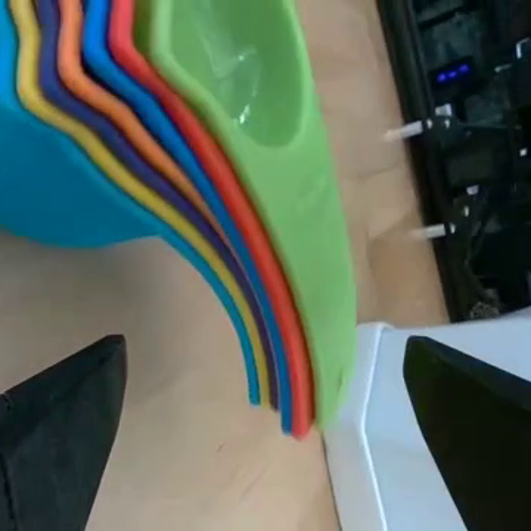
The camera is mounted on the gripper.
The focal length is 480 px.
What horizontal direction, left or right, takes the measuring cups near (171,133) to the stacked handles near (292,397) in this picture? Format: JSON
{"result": "right"}
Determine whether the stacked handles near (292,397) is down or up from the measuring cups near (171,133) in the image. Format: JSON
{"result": "down"}
